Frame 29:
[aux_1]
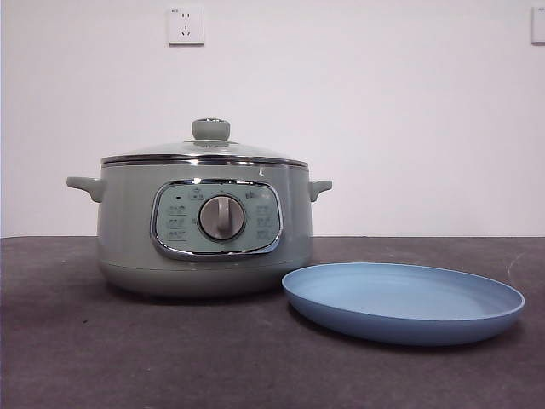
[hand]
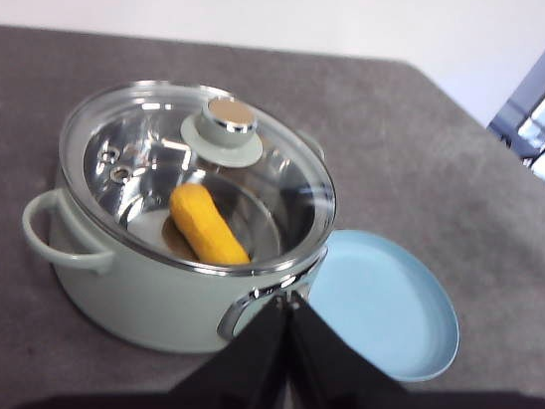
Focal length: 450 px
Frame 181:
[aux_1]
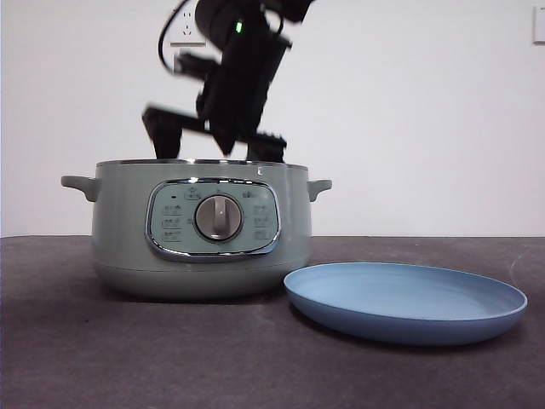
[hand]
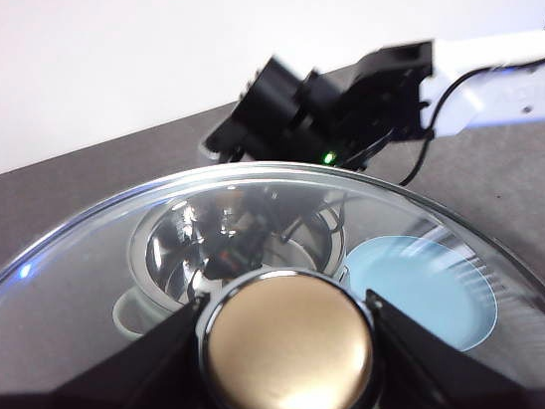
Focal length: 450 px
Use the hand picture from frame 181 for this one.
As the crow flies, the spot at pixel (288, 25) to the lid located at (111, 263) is 89 centimetres.
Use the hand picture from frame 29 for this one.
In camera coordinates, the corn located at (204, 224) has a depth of 43 centimetres.
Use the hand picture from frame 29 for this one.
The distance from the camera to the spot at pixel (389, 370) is 46 centimetres.
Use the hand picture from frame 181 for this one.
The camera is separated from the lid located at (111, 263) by 19 centimetres.
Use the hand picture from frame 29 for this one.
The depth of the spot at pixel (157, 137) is 45 centimetres.
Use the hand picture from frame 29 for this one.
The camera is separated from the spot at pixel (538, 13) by 131 centimetres.
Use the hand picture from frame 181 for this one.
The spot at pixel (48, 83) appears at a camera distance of 78 centimetres.
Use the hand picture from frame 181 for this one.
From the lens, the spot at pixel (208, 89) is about 96 centimetres away.
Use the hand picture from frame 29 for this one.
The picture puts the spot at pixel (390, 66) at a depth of 111 centimetres.
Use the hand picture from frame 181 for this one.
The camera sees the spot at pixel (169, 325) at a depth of 11 centimetres.
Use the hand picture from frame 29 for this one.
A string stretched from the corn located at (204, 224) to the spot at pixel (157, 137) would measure 10 centimetres.
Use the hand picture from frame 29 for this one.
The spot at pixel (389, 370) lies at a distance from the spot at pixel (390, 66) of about 84 centimetres.
